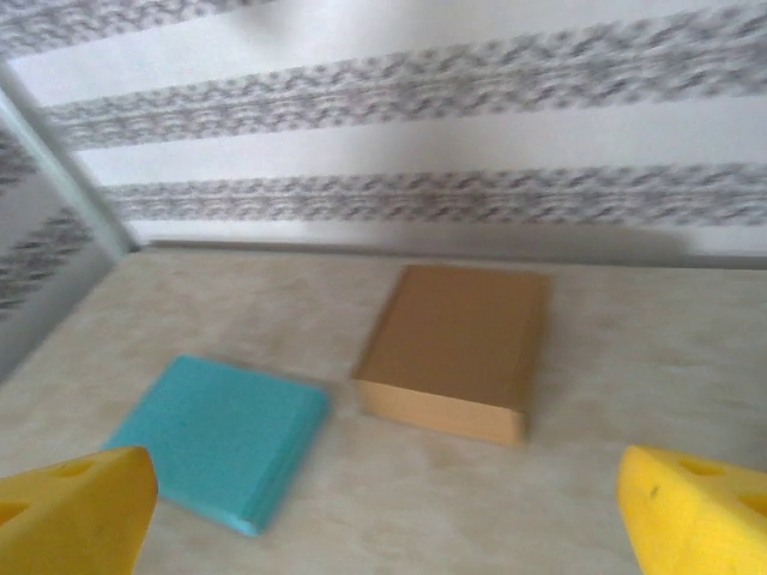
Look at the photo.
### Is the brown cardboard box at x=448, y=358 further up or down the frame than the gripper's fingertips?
up

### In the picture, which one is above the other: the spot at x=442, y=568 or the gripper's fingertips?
the gripper's fingertips

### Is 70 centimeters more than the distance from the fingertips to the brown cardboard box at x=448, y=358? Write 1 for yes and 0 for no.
1

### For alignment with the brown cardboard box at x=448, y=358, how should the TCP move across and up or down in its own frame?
right: 5.8 centimeters / down: 16.1 centimeters

